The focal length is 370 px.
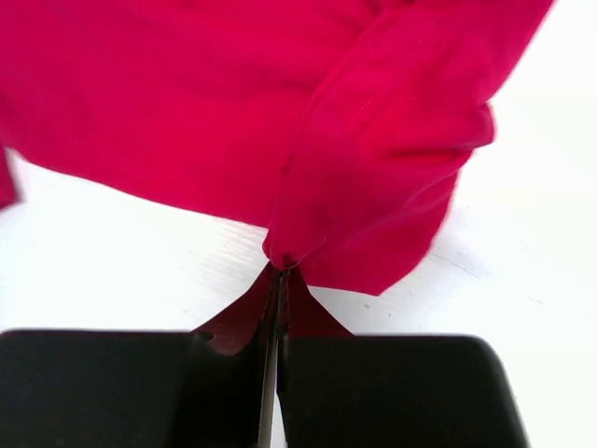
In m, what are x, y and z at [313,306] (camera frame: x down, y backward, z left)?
(0.020, -0.096, -0.004)

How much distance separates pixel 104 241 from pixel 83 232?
0.046ft

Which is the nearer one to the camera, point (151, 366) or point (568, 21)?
point (151, 366)

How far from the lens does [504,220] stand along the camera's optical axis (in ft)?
0.621

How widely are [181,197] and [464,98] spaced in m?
0.156

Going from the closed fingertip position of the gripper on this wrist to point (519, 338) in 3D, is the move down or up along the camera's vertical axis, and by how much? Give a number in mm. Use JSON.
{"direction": "down", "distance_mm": 44}

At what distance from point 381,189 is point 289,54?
8.1cm

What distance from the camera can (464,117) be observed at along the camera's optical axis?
17.5 centimetres

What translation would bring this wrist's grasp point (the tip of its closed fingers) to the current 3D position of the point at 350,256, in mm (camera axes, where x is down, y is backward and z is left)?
(-3, -42, -33)

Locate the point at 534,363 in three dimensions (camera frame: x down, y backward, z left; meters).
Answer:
(0.076, -0.204, -0.133)

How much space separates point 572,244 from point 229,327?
7.52 inches

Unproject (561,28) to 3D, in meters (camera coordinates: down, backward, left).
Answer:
(-0.093, -0.168, -0.121)

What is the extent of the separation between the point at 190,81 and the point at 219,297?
0.122 meters

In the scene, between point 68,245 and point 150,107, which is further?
point 68,245

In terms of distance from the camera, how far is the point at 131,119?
20.1cm

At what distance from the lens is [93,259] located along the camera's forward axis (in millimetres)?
223

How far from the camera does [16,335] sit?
0.110ft

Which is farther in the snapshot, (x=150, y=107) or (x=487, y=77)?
(x=150, y=107)

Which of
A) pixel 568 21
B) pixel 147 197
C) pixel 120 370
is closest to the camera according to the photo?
pixel 120 370

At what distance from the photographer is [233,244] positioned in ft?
0.690

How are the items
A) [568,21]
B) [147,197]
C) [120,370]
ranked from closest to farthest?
[120,370]
[568,21]
[147,197]

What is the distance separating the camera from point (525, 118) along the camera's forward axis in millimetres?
178

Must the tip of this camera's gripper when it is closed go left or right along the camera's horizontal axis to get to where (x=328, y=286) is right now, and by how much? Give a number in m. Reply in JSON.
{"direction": "right", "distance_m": 0.023}

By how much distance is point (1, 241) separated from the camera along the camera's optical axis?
0.748 ft

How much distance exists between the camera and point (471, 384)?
31 mm

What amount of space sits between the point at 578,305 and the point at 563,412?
0.216 feet

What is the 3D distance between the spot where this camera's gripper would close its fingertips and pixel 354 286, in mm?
66
